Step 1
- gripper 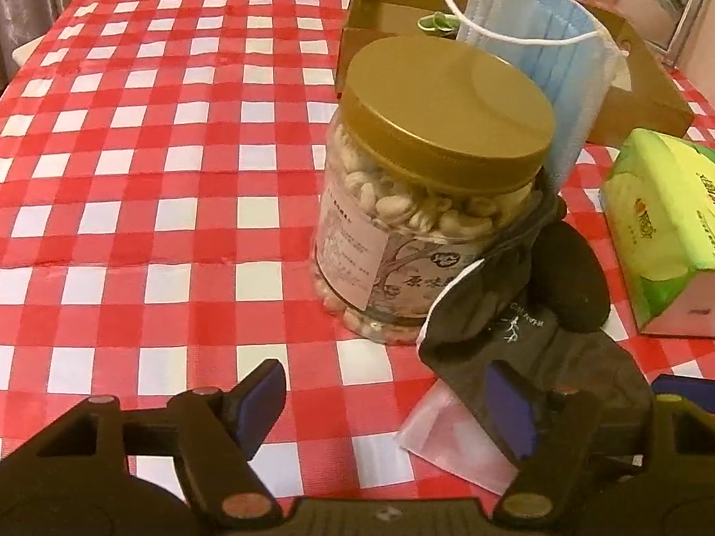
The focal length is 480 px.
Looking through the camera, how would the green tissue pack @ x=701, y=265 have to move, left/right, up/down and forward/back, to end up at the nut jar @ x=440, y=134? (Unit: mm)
left by 160 millimeters, up by 51 millimeters and back by 59 millimeters
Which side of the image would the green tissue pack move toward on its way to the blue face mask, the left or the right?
left
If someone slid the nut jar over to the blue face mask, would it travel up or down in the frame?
up
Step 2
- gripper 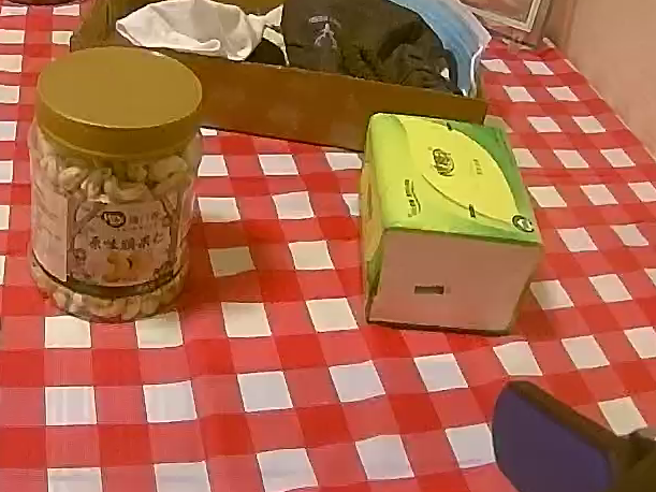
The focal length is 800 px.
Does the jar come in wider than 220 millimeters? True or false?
false
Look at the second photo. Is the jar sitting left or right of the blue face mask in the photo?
left
